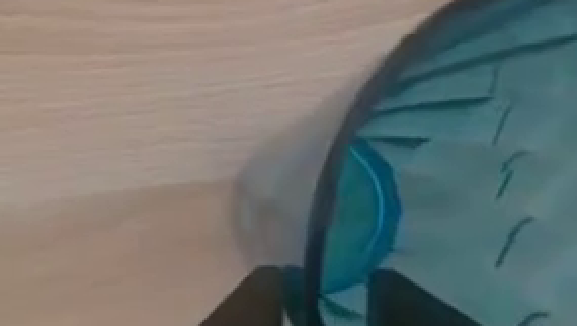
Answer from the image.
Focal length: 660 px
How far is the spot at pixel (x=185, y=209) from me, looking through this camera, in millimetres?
256 millimetres
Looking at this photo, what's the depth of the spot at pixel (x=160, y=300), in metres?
0.254 metres
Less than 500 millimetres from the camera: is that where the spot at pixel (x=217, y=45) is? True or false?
true
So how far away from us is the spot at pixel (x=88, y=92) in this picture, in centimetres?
25.4 centimetres
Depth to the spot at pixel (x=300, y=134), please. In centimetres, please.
26.2 centimetres
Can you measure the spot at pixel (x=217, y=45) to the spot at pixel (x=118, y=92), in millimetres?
42 millimetres
